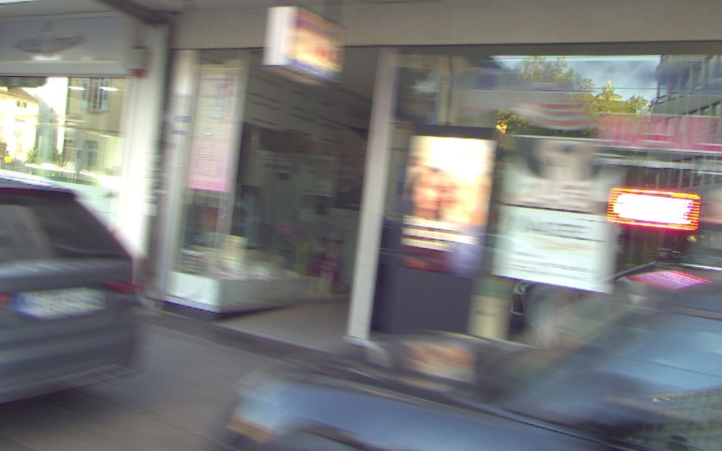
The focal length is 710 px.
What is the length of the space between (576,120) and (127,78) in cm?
534

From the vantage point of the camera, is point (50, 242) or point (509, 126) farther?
point (509, 126)

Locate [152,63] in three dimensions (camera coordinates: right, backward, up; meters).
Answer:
(-2.50, -8.33, 1.87)

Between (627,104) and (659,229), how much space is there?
2887 millimetres

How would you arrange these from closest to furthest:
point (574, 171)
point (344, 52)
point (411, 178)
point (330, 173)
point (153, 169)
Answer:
1. point (574, 171)
2. point (411, 178)
3. point (344, 52)
4. point (153, 169)
5. point (330, 173)

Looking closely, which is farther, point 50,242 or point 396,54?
point 396,54

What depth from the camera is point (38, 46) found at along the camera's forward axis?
29.6 ft

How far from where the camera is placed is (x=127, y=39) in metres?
8.30

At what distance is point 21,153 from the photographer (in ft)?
33.4

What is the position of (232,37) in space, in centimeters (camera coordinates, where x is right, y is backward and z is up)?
(-142, -769, 199)

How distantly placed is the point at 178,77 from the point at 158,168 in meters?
1.04

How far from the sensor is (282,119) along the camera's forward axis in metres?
9.51

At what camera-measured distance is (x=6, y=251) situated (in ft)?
11.9

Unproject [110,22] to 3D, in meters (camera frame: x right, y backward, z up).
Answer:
(-3.03, -8.36, 2.36)

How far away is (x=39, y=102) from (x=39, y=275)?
10.1 m

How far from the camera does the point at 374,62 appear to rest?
7521 millimetres

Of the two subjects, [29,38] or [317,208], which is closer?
[29,38]

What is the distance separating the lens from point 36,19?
9.02 m

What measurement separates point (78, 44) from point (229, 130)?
2526 mm

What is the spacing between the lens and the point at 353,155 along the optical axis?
1072cm

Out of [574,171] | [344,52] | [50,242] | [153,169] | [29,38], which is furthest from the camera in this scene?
[29,38]

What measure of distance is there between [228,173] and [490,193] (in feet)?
9.78

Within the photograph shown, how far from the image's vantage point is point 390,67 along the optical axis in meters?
6.80
